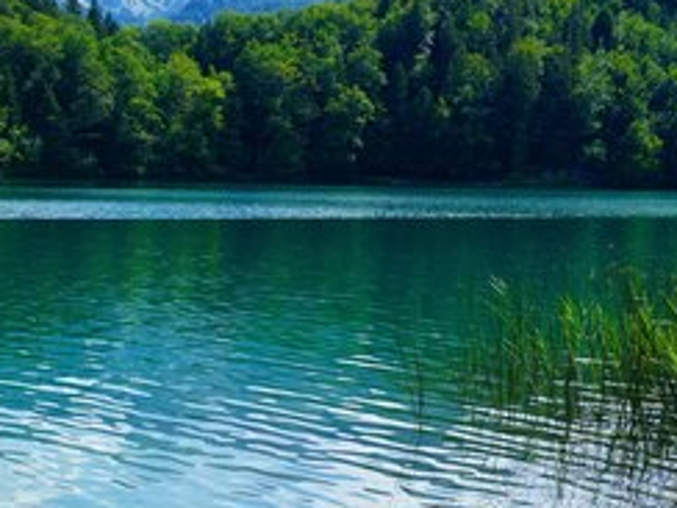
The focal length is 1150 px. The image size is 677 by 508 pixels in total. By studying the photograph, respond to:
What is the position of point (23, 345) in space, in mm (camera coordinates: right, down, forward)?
(-7181, 2094, 25581)

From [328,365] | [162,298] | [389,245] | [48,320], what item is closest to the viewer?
[328,365]

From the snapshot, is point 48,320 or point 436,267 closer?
point 48,320

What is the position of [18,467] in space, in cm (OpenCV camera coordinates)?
(-438, 294, 1525)

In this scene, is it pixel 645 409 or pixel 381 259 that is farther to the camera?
pixel 381 259

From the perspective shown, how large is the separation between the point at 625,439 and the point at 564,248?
129 feet

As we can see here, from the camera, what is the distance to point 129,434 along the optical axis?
1775cm

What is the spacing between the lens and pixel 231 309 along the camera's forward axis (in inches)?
1310

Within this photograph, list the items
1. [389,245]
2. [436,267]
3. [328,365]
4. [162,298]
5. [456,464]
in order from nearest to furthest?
1. [456,464]
2. [328,365]
3. [162,298]
4. [436,267]
5. [389,245]

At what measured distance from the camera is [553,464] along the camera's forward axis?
17.1 meters

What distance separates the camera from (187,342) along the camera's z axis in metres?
27.1

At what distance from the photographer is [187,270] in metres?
43.7

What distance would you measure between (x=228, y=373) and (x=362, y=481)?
8.26 meters

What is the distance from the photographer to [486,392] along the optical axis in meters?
21.9

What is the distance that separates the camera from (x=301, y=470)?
636 inches

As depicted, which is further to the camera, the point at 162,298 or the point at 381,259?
the point at 381,259

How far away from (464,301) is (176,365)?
13.7 m

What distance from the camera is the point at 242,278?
41445mm

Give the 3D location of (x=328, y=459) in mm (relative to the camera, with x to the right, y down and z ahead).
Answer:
(-151, 2992, 16845)

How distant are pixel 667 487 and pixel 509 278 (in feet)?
84.9

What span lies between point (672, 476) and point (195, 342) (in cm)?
1313

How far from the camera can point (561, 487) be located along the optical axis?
16.0 meters

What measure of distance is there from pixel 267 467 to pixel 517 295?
20545mm
